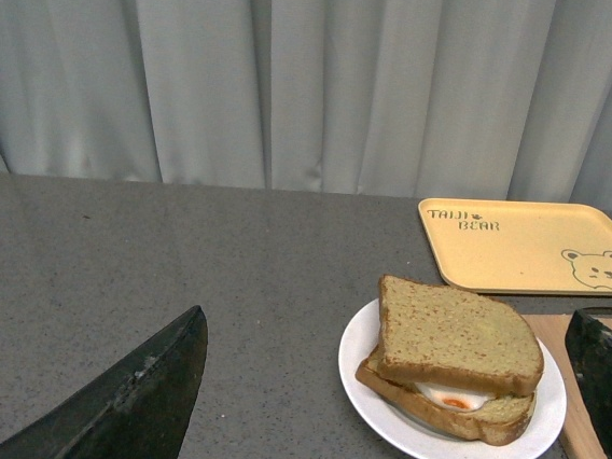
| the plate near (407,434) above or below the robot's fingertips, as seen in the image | below |
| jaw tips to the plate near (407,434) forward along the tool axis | 0.136 m |
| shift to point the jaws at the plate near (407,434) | 0.040 m right, 0.231 m down |
